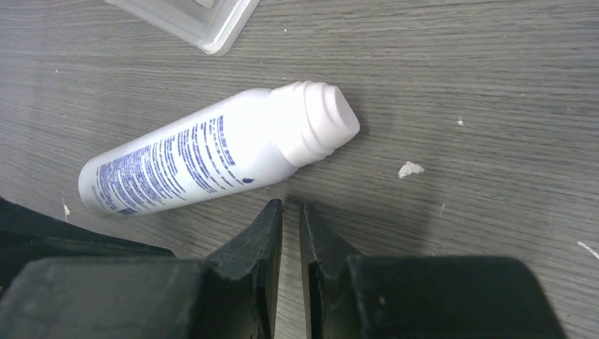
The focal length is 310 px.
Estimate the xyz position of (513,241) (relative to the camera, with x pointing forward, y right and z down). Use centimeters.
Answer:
(11.2, 8.0, 2.5)

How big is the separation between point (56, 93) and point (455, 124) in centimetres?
32.5

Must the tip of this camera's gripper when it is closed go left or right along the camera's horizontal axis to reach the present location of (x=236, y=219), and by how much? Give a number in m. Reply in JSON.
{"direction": "left", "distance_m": 0.030}

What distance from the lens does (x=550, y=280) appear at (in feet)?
0.348

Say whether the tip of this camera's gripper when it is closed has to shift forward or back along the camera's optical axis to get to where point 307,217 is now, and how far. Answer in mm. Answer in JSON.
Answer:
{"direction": "back", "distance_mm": 31}

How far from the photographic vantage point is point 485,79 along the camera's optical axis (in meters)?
0.118

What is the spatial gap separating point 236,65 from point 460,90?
11.7cm

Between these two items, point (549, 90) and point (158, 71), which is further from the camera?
point (158, 71)

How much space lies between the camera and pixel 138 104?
218mm

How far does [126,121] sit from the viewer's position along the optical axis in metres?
0.224

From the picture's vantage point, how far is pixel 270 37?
16.6 centimetres

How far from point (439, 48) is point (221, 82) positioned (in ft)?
0.386

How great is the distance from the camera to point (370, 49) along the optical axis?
0.458 feet

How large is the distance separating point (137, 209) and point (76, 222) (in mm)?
133

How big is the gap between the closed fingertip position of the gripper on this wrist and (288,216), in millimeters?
8

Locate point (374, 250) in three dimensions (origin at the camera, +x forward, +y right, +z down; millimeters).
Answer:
(135, 35, 34)

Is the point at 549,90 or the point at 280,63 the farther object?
the point at 280,63

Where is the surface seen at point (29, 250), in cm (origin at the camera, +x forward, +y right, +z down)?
(13.2, -11.7, 3.4)

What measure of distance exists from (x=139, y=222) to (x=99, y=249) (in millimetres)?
69

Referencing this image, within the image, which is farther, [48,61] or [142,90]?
[48,61]

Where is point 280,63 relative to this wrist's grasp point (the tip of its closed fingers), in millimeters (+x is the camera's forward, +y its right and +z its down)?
(13, -5, -77)

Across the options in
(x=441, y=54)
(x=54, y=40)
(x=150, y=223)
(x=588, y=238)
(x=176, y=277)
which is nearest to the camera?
(x=176, y=277)

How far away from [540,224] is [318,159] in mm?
84

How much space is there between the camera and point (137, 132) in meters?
0.217

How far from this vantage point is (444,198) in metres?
0.123

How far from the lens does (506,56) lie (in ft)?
0.376

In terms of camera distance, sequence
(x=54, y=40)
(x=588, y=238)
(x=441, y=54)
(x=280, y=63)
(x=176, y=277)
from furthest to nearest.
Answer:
(x=54, y=40) > (x=280, y=63) > (x=441, y=54) > (x=588, y=238) > (x=176, y=277)
